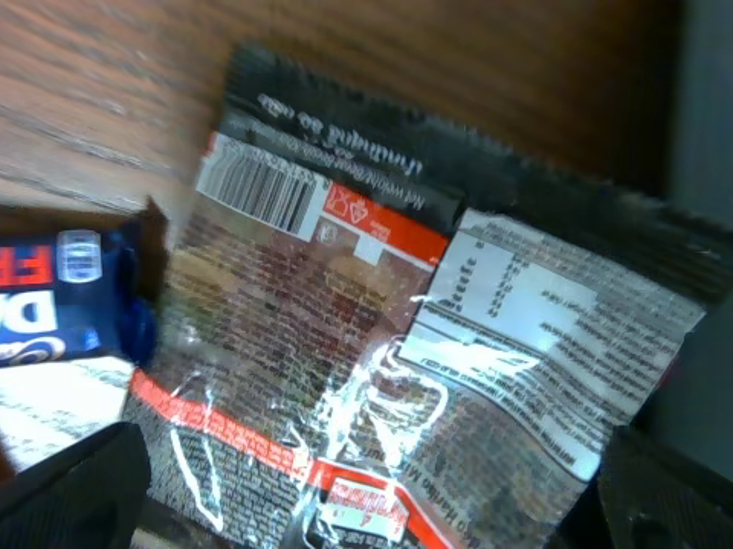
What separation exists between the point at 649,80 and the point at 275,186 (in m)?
0.112

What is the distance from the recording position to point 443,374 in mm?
114

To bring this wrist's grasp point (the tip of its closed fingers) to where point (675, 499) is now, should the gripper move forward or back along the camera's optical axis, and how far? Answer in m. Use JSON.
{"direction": "back", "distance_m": 0.023}

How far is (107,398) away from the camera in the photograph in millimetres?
140

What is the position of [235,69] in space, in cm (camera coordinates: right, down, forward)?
(-3.1, -4.9, 11.8)

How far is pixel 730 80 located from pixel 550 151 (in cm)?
4.5

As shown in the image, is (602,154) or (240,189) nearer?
(240,189)

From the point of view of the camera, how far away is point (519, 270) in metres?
0.104

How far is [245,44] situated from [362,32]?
0.029m

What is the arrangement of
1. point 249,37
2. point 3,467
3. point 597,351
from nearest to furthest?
point 597,351
point 249,37
point 3,467

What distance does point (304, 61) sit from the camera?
122 mm

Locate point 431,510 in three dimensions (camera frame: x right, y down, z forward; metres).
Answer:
(0.016, 0.057, 0.120)

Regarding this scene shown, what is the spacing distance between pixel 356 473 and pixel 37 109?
4.56 inches

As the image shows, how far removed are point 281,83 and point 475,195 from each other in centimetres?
5.2

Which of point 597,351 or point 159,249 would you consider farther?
point 159,249

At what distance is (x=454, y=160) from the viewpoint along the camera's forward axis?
0.107 m

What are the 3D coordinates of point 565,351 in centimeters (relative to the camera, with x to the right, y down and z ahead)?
(4.1, 1.6, 10.2)

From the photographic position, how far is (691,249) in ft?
0.297

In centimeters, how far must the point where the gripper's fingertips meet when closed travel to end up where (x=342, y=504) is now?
4.0

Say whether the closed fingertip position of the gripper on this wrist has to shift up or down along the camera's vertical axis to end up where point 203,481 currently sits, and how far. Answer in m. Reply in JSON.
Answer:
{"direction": "down", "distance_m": 0.021}

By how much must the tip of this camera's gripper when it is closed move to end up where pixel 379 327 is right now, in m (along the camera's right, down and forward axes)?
(0.003, -0.022, 0.020)

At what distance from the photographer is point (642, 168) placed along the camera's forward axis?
0.492 feet

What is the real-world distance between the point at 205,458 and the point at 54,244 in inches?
2.53

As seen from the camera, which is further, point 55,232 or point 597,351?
point 55,232

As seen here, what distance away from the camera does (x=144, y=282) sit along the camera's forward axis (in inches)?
5.17

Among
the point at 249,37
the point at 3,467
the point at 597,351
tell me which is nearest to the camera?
the point at 597,351

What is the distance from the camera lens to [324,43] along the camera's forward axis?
0.401 ft
